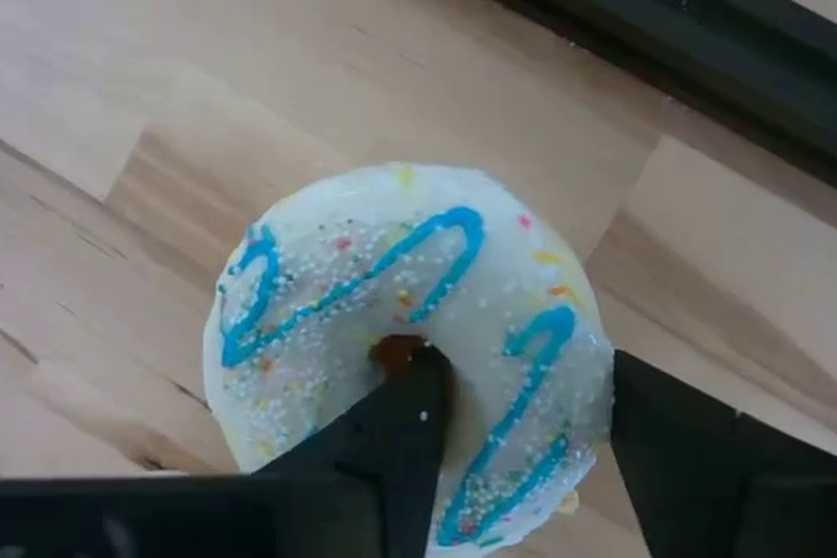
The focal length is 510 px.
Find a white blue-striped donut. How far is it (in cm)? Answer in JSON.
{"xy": [403, 250], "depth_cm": 8.7}
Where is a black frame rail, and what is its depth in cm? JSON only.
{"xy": [803, 86], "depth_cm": 10.2}
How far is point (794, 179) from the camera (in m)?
0.11
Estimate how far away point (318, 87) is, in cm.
12.3
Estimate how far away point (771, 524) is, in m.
0.06
